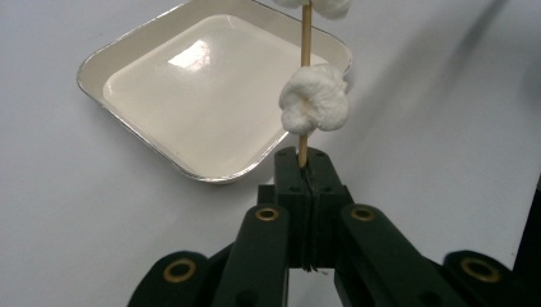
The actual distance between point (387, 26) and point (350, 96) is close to 10.2 cm.
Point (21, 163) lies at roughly 16.7 cm from the camera.
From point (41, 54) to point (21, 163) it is 10.8 cm.
